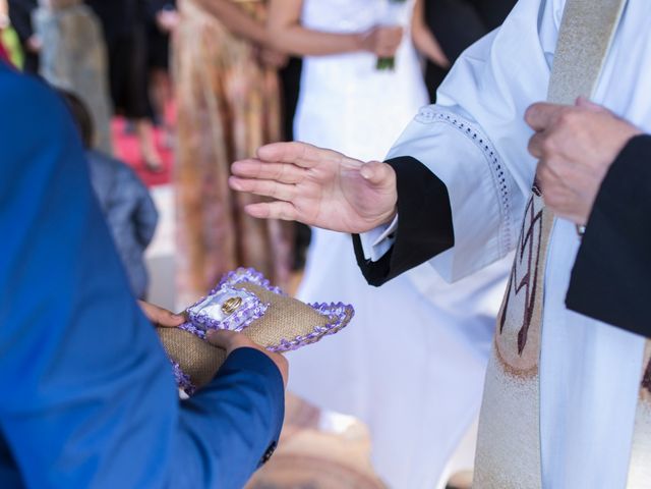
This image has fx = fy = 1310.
Seen from the camera, the burlap ring pillow lies at a depth of 1.4 m.
From the look of it, point (623,228) is 1.2 m from the camera.
The 3D distance between point (623,228) and the burlap ring pillow at (250,319) comes to 0.4 m.
Point (606,398) lies at roughly 1.3 m from the camera.
The camera's distance to point (435,224) comes out to 1.5 m.
Seen from the camera, point (613,59) lies at a depth of 1.4 m.
The vector from point (613,59) to point (606,398) has a length of 0.4 m.
